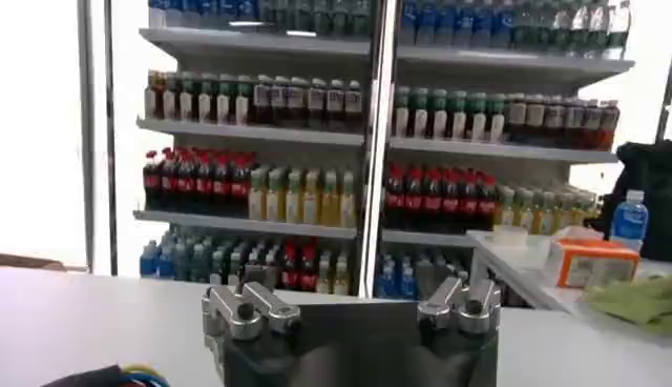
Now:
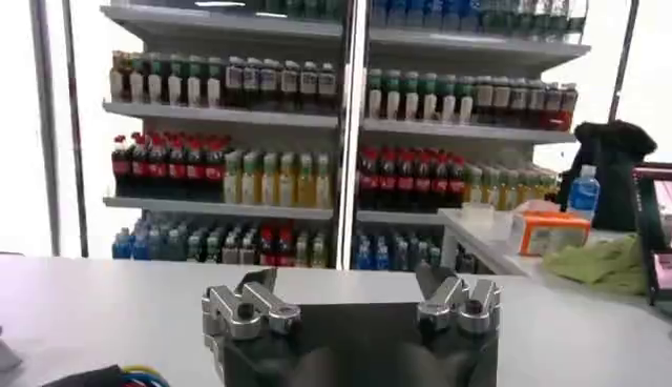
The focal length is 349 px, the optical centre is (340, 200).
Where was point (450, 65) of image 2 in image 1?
[481, 82]
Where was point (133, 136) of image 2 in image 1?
[164, 151]
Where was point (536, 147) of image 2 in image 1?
[572, 168]
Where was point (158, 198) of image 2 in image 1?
[185, 212]
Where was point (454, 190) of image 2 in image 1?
[484, 212]
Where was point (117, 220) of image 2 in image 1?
[145, 233]
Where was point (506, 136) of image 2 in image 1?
[540, 155]
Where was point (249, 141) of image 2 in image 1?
[274, 158]
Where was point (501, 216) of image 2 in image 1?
[535, 241]
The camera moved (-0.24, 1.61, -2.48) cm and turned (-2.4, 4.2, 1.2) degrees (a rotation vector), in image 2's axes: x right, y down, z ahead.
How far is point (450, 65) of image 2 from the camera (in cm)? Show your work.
Same point in image 1: (481, 82)
Lens distortion: small
With the camera's turn undone = (481, 82) rotated by (2.4, -4.2, -1.2) degrees = (451, 66)
Disparity in x = 451 − 450 = 1 px, too small to triangulate
Estimated depth ≈ 161.1 cm
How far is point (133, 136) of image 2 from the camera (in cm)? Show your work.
Same point in image 1: (164, 151)
Lens distortion: small
With the camera's turn undone = (164, 151) rotated by (2.4, -4.2, -1.2) degrees = (128, 138)
Disparity in x = 128 − 133 = -5 px, too small to triangulate
Estimated depth ≈ 142.9 cm
